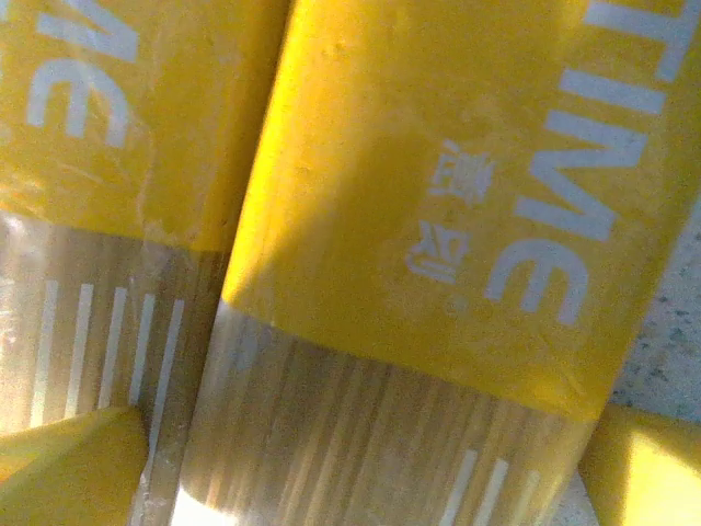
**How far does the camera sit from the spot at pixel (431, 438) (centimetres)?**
7.6 centimetres

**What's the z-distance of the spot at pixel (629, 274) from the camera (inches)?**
2.7 inches

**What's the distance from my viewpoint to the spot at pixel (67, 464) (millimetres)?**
69 millimetres

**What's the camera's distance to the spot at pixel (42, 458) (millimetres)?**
67 millimetres

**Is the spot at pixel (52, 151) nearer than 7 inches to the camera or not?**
Yes

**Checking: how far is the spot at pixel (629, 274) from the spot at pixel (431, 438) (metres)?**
0.044 metres

